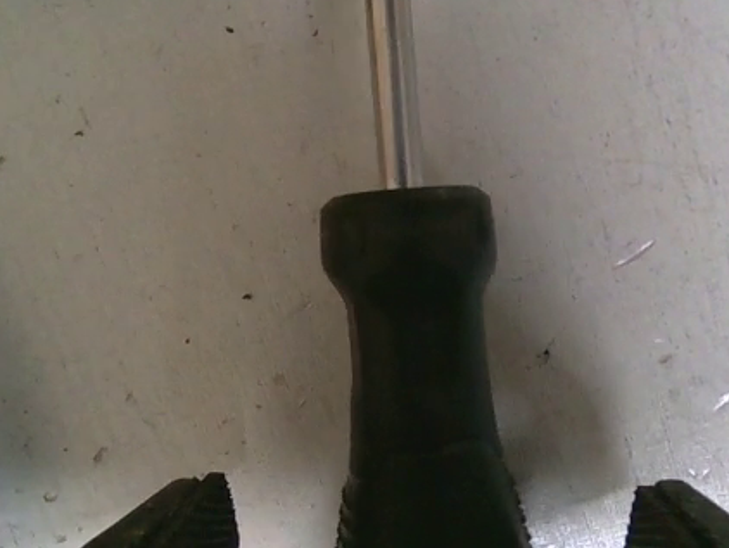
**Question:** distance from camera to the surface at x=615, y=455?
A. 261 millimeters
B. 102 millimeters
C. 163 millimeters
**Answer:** B

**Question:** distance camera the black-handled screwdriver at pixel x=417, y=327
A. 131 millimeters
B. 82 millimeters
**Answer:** B

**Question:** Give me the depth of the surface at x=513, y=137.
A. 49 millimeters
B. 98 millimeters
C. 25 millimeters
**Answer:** B

